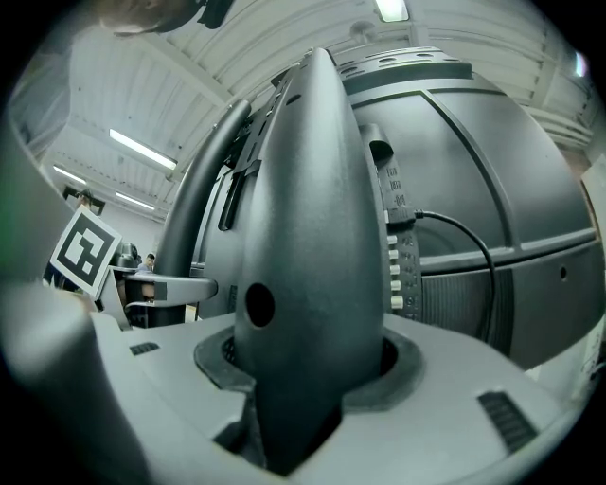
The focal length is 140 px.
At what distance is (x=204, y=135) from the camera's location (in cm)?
145.1

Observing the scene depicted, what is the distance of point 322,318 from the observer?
2.15 inches

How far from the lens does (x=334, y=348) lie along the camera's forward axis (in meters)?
0.054

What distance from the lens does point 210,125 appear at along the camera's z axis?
132.9 cm

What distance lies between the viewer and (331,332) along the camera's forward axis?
0.176ft

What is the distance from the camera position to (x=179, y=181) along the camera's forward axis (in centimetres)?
218.7
